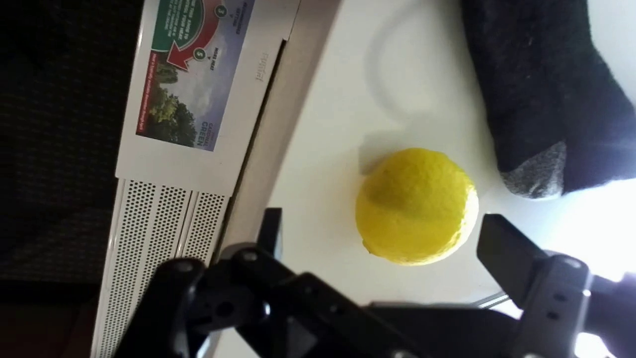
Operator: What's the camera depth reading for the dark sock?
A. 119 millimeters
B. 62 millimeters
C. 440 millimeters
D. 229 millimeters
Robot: D
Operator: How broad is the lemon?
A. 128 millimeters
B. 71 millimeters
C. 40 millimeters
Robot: B
